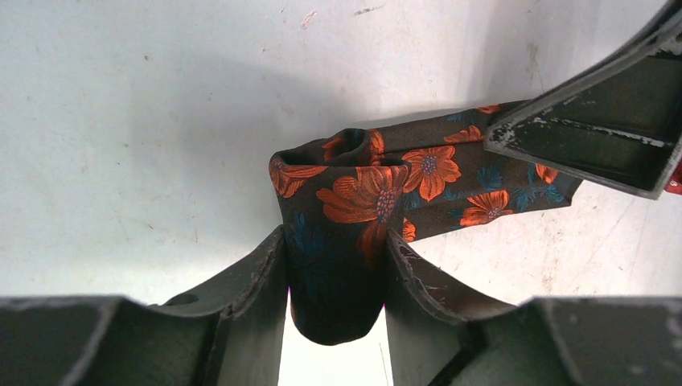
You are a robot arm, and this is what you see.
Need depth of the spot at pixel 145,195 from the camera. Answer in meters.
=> 0.151
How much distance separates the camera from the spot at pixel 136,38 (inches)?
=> 5.5
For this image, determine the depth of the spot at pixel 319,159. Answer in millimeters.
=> 128
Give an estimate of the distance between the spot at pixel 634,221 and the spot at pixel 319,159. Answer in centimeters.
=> 32.1
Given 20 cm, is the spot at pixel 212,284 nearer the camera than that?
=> yep
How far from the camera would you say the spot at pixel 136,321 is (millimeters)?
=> 37
